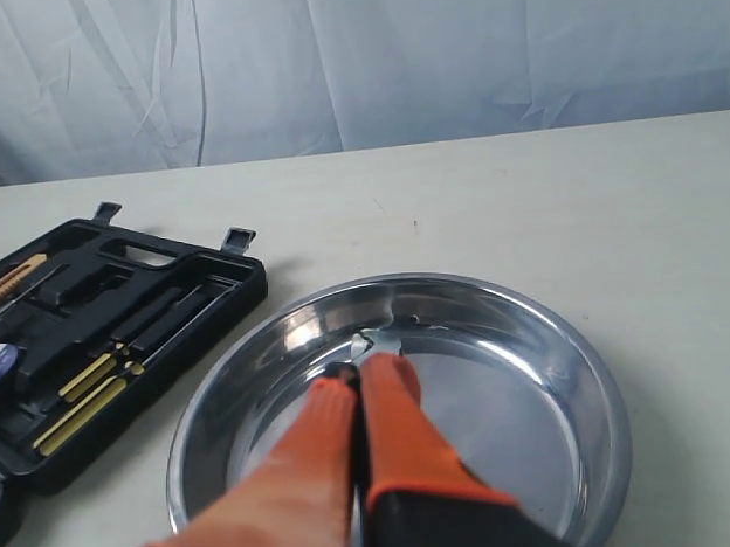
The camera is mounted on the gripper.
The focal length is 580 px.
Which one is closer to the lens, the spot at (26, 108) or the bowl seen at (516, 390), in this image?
The bowl seen at (516, 390).
